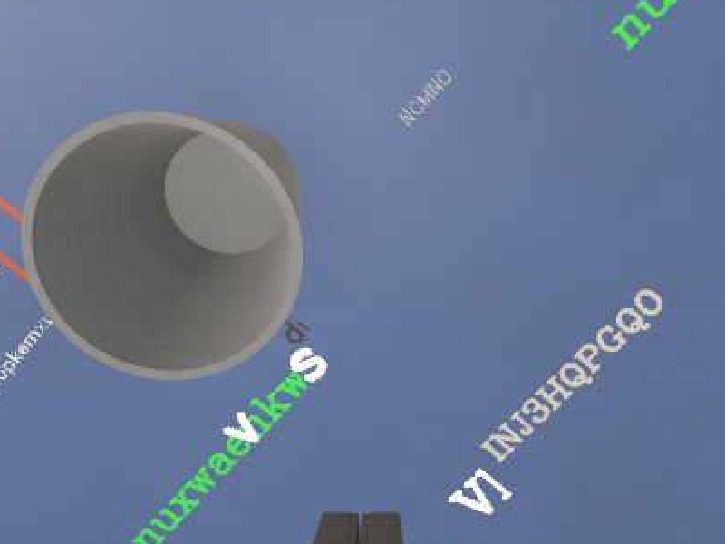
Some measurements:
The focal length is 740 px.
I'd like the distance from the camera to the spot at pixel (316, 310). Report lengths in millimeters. 308 millimeters
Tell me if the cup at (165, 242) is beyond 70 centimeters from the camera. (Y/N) N
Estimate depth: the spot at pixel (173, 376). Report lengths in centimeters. 22.4 centimeters
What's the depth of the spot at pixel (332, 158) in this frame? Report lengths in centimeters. 28.8 centimeters
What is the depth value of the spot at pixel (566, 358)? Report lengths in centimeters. 30.9 centimeters
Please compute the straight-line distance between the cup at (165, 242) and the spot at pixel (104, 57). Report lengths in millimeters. 73 millimeters
